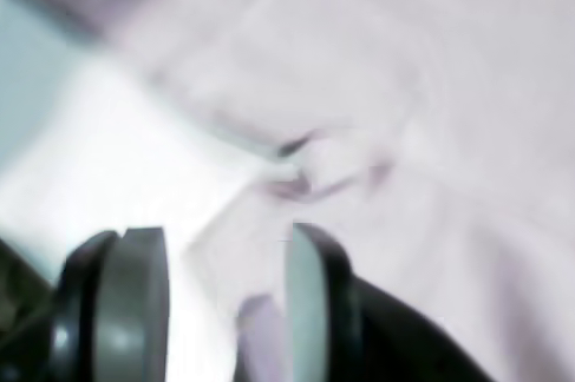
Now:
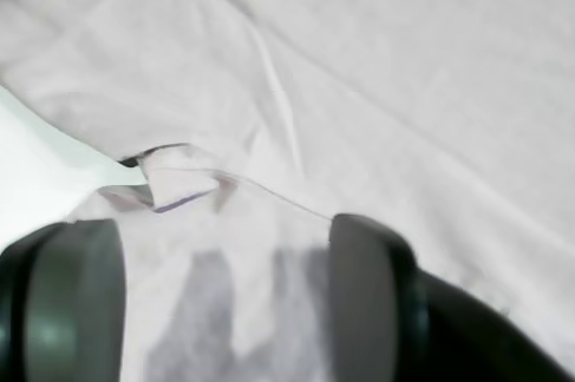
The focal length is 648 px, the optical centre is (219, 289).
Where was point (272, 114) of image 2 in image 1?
[424, 99]
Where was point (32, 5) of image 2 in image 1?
[189, 9]
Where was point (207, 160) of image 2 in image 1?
[356, 149]
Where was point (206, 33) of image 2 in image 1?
[354, 26]
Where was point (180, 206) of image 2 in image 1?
[330, 195]
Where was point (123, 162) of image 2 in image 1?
[278, 153]
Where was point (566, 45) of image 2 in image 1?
out of view
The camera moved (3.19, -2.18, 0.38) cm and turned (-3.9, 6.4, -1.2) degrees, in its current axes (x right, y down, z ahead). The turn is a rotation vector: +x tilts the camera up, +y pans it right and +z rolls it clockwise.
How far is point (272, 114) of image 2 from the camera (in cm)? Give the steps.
In image 1: (424, 99)
Lens distortion: small
Without the rotation = (424, 99) rotated by (3.9, -6.4, 1.2) degrees = (355, 60)
Shift in x = 355 - 272 = 83 px
Pixels from centre = 355 - 219 = 136 px
Depth = (focal length * move right - pixels from centre * move ahead) / shift = (648 * 3.19 - 136 * 0.38) / 83 = (2067.12 - 51.68) / 83 = 2015.44 / 83 = 24.3 cm
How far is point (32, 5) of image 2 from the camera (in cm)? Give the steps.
In image 1: (189, 9)
Lens distortion: small
Without the rotation = (189, 9) rotated by (3.9, -6.4, 1.2) degrees = (120, -50)
Shift in x = 120 - 32 = 88 px
Pixels from centre = 120 - 219 = -99 px
Depth = (focal length * move right - pixels from centre * move ahead) / shift = (648 * 3.19 - (-99) * 0.38) / 88 = (2067.12 - (-37.62)) / 88 = 2104.74 / 88 = 23.9 cm
